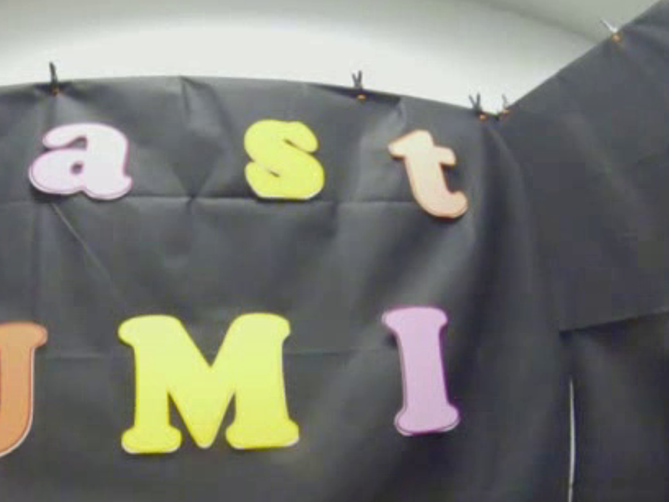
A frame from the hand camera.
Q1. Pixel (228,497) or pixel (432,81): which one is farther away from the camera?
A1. pixel (432,81)

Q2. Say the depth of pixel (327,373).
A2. 1094 millimetres

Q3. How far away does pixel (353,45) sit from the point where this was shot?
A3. 1791 millimetres

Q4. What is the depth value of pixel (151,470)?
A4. 866 millimetres

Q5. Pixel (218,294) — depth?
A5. 1104 millimetres

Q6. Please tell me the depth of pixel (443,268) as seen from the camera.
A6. 1321 millimetres

